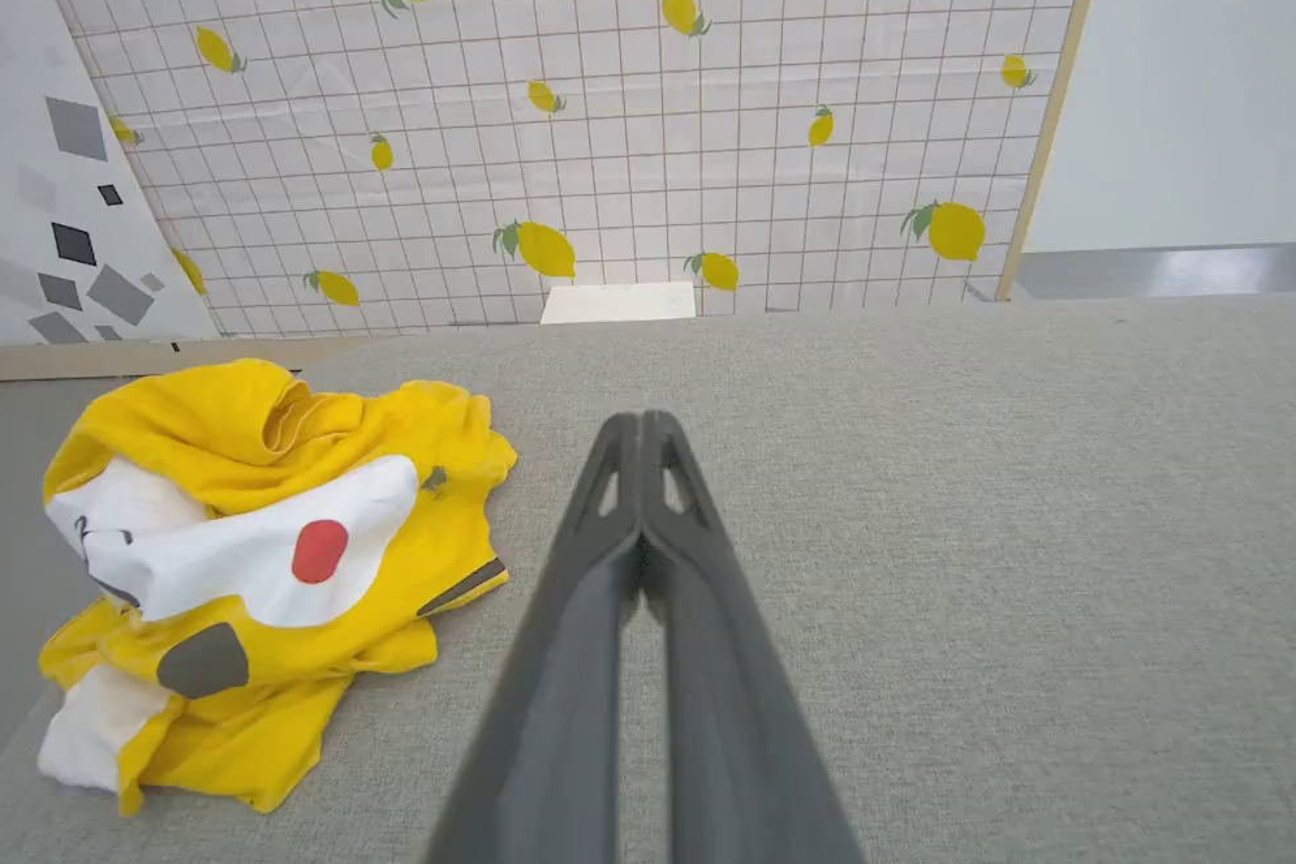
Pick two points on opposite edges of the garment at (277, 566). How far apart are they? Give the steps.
True size ~ 16.3 cm
Endpoints: (272, 809), (282, 368)
Apparent size = sqrt((282 - 272)**2 + (809 - 368)**2) = 441 px
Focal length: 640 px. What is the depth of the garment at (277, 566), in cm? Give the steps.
Distance from the camera = focal length * true size / apparent size = 640 * 16.3 / 441 = 23.7 cm
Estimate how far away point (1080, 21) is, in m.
0.74
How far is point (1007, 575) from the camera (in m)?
0.25
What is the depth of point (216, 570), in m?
0.21
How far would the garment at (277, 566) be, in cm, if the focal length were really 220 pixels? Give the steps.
Distance from the camera = focal length * true size / apparent size = 220 * 16.3 / 441 = 8.1 cm
